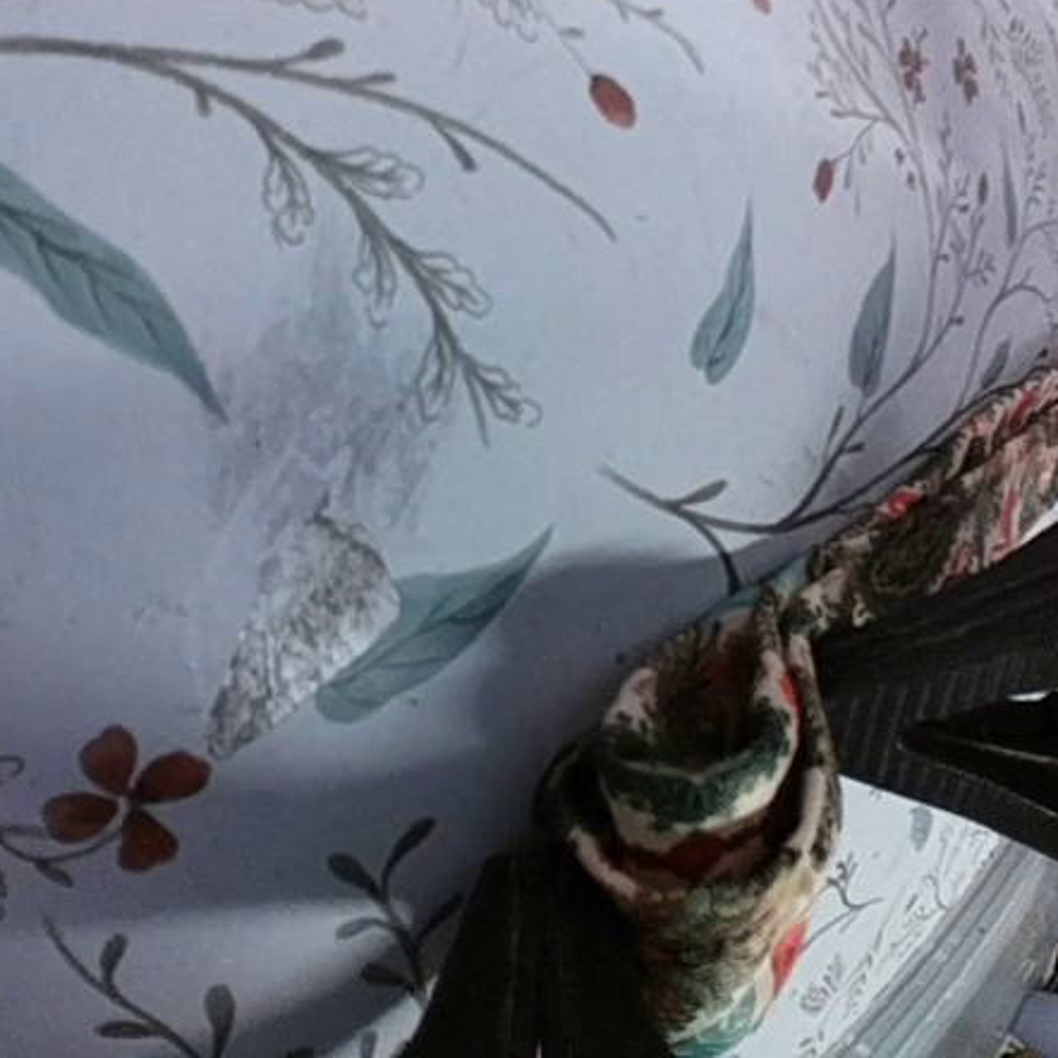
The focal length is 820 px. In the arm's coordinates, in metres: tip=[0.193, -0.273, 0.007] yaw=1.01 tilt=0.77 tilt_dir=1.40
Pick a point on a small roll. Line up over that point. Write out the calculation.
Small roll: pixel (716, 783)
Spot straight below the gripper: (538, 884)
Error right in the image ≈ 0.007 m
Error up in the image ≈ 0.021 m
Image right, in the arm's axes = (cos(yaw), sin(yaw)) = (cos(1.01), sin(1.01)) = (0.532, 0.847)
Image up, in the arm's axes = (-sin(yaw), cos(yaw)) = (-0.847, 0.532)
Move = error right × image right + error up × image up = 0.007 × (0.532, 0.847) + 0.021 × (-0.847, 0.532) = (-0.014, 0.017) m
Goal = tip + move = (0.193, -0.273) + (-0.014, 0.017) = (0.179, -0.256) m
Distance to move = √((-0.014)² + 0.017²) = 0.022 m
Lined up to begin with (within 0.02 m)? 0.022 ≥ 0.02, so no
